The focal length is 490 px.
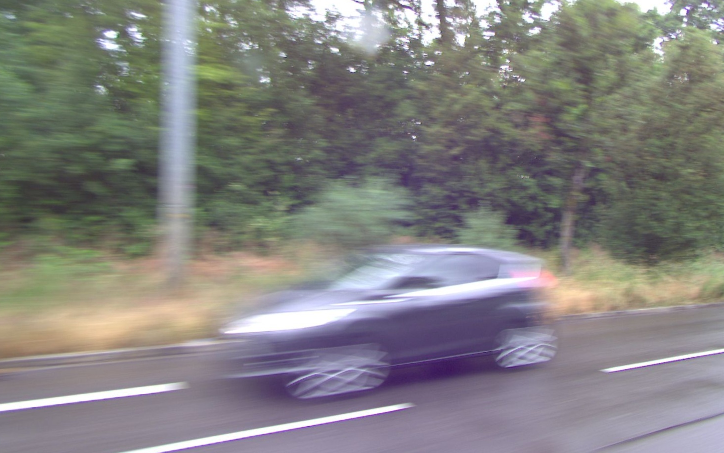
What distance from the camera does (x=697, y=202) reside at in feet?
41.4

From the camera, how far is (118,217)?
13.5 metres

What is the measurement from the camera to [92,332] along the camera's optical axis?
6.39m

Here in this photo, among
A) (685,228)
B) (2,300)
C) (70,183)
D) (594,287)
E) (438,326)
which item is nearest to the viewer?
(438,326)

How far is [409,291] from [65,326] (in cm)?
432

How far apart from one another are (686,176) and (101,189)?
15420 millimetres

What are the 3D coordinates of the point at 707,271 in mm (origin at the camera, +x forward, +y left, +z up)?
(15287, -11457, -1422)

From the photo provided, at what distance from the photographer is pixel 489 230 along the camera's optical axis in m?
10.6

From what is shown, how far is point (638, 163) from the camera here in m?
12.9

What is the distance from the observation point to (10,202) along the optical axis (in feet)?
41.2

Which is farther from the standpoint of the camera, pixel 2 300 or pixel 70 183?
pixel 70 183

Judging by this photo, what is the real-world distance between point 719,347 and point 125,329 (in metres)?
8.28

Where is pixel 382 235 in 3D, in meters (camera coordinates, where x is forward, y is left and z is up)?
(9.25, -0.41, -0.16)

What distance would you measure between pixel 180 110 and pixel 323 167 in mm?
12049

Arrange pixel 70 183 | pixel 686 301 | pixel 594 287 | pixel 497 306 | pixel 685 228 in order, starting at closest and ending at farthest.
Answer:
pixel 497 306
pixel 594 287
pixel 686 301
pixel 685 228
pixel 70 183

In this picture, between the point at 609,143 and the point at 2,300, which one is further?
the point at 609,143

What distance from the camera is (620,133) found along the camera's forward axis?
13.0 meters

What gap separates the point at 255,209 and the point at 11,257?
6.18 metres

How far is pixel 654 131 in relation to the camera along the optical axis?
12613 mm

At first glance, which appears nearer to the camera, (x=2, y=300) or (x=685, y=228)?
(x=2, y=300)

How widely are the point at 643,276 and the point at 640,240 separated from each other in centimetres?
124

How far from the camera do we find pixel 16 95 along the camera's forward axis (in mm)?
12413

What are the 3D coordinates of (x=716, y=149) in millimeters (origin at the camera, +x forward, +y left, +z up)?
(12431, -9464, 1981)
